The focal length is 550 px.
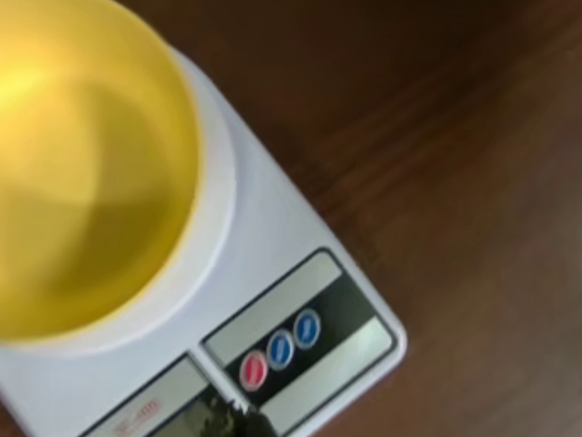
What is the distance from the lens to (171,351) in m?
0.23

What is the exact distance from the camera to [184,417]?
22.6cm

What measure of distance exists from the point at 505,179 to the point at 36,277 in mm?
217

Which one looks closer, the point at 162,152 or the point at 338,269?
the point at 162,152

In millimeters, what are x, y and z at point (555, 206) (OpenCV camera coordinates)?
(127, -5, 273)

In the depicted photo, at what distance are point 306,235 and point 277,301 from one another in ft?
0.10

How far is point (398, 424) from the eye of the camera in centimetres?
25.2

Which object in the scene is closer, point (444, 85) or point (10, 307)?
point (10, 307)

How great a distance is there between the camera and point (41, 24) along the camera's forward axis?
187 millimetres

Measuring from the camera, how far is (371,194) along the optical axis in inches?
10.51

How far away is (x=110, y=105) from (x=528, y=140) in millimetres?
197

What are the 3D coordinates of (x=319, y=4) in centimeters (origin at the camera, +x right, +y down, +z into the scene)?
(1.4, -10.7, 28.0)

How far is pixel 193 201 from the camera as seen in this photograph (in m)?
0.19

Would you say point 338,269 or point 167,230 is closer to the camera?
point 167,230

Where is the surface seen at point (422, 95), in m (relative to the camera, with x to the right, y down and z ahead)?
(0.064, -0.060, 0.277)

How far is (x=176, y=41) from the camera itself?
0.27 metres

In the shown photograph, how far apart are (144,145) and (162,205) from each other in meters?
0.03

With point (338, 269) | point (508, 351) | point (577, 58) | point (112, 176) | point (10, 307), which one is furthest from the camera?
point (577, 58)

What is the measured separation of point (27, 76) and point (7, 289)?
0.267 feet

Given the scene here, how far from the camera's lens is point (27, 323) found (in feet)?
0.59

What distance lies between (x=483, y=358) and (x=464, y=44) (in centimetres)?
15.3

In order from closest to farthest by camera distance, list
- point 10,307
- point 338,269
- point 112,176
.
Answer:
1. point 10,307
2. point 112,176
3. point 338,269

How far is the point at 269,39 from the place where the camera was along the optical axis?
27.6cm
